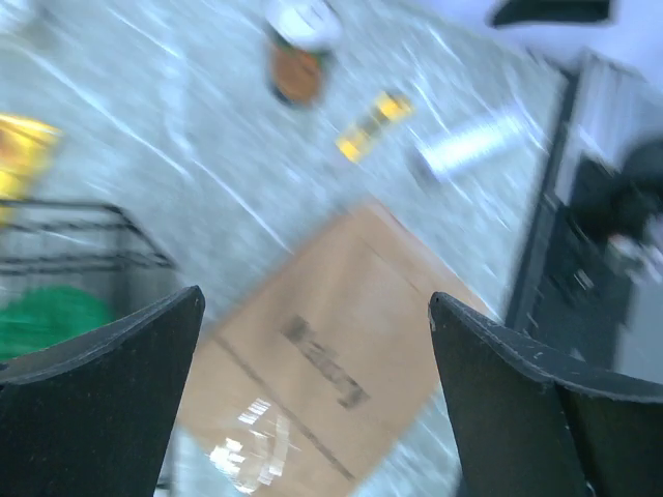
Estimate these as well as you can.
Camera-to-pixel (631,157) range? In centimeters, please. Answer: around 43.0cm
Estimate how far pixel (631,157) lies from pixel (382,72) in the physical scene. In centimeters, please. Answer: around 31.8cm
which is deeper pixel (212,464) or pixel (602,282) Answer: pixel (602,282)
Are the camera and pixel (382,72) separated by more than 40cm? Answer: yes
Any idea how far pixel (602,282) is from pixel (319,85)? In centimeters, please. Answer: around 42.8cm
